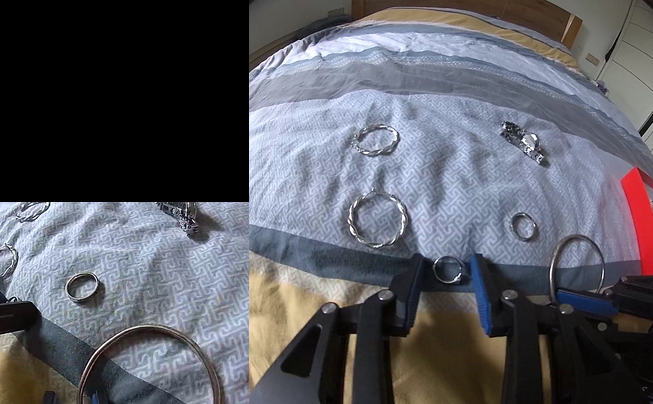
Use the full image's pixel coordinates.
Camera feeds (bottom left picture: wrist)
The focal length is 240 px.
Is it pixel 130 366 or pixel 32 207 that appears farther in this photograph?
pixel 32 207

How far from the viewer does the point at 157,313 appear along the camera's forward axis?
0.125 meters

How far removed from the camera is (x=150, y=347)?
4.51 inches

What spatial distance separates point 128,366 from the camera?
0.110m

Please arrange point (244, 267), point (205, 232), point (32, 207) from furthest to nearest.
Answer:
point (32, 207) > point (205, 232) > point (244, 267)

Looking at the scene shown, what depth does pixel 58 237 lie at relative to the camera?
178mm

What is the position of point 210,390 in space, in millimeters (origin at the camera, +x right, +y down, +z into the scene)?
(40, 37, 98)

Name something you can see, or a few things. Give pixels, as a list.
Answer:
- large silver bangle (150, 388)

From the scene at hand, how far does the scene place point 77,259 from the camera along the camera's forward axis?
15.8 centimetres

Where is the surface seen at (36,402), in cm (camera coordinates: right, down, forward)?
(-4.3, 4.9, 10.5)

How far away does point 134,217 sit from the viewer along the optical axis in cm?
17.8

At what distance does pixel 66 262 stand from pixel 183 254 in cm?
7.8

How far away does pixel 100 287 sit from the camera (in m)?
0.140

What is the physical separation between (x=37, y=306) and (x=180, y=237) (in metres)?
0.106

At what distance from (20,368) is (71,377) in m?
0.032

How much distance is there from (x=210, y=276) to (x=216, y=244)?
0.031m

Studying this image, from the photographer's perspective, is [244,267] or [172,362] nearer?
[172,362]

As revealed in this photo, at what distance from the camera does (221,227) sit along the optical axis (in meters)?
0.160
